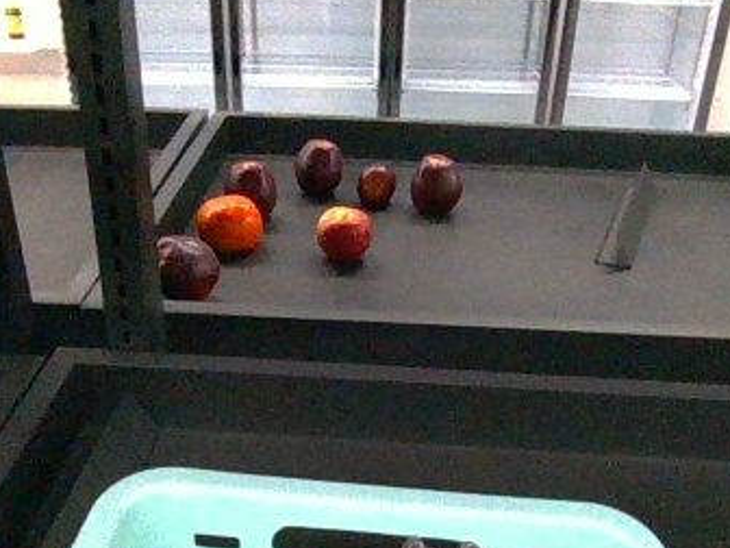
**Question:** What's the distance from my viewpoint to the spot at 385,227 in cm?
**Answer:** 134.7

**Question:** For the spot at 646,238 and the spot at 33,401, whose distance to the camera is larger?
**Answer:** spot at 646,238

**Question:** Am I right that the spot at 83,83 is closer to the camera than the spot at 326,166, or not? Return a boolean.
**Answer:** True

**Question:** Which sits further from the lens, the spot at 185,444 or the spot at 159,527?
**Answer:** spot at 185,444

